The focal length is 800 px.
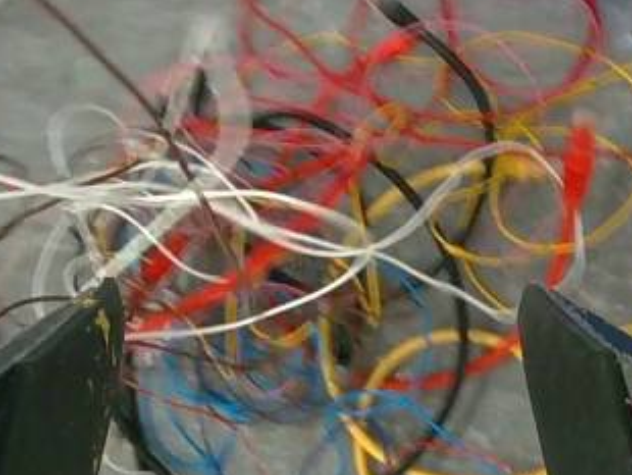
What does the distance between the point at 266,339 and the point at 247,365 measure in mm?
19

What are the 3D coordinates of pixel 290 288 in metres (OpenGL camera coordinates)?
(-0.014, -0.029, -0.457)

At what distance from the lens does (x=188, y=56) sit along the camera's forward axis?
21.69 inches

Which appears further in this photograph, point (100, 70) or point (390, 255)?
point (100, 70)

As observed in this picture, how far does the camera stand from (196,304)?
0.46 meters

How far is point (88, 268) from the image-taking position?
52.9 centimetres

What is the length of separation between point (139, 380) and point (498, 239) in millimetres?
232

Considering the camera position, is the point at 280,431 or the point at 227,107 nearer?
the point at 280,431

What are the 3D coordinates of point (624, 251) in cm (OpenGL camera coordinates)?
(16.1, -0.7, -41.3)

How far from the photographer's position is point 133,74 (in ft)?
1.85

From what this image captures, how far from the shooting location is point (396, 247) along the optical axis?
451 mm

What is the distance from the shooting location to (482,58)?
0.47 m

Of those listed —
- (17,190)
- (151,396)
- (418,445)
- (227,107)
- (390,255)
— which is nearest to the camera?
(418,445)

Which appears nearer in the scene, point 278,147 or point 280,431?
point 280,431

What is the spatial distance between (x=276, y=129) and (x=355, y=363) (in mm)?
156

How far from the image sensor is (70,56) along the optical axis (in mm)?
592

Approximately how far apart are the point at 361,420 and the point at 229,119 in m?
0.21

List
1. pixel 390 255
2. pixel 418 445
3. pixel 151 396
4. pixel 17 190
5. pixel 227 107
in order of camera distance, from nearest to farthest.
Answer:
1. pixel 418 445
2. pixel 390 255
3. pixel 151 396
4. pixel 227 107
5. pixel 17 190

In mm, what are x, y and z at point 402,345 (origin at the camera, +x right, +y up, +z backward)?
(47, -58, -431)

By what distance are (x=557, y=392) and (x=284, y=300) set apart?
0.34 m

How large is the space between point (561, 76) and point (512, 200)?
8.0 centimetres

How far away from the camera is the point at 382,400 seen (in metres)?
0.43

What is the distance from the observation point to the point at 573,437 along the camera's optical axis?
118 millimetres
